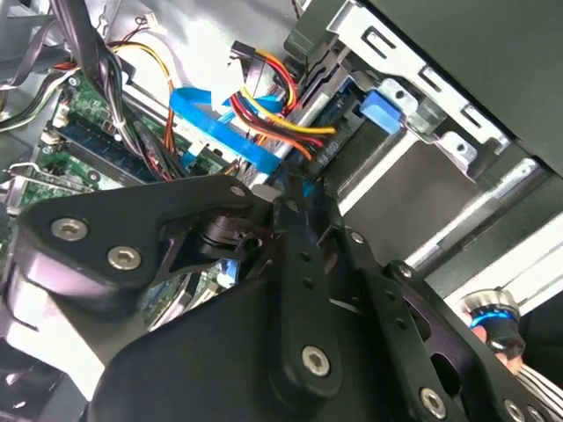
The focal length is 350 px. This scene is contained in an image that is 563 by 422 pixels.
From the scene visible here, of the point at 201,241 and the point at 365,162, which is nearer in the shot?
the point at 201,241

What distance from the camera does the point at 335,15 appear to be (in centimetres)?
11.3

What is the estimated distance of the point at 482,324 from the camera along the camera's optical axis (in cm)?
37.3

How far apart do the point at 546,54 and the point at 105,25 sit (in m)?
0.23

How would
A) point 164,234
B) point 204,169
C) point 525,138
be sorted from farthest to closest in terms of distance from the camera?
point 204,169, point 525,138, point 164,234

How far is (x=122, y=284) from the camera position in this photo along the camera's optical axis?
0.211 feet

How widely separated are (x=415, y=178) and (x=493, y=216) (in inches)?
3.34

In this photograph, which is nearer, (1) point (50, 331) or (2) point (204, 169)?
(1) point (50, 331)

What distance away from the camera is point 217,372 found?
0.06 m

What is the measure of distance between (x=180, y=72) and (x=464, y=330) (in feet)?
0.89

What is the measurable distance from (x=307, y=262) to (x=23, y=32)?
0.22m

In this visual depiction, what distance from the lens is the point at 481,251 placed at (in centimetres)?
15.2

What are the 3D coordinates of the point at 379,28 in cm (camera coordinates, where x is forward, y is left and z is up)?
(11.4, -3.3, 5.9)

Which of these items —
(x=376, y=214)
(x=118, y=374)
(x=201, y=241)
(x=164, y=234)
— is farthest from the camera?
(x=376, y=214)

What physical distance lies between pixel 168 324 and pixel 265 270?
0.111ft

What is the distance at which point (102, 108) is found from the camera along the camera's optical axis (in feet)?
0.94

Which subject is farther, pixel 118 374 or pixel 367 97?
pixel 367 97

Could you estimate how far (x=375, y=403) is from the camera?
0.224 feet

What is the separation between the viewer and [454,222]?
154mm

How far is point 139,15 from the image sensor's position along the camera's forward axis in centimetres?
26.1

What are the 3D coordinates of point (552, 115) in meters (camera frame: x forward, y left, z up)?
(0.121, -0.096, 0.033)

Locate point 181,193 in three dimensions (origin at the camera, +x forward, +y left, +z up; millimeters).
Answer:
(96, 27, 4)

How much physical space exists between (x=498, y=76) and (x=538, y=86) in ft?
0.05
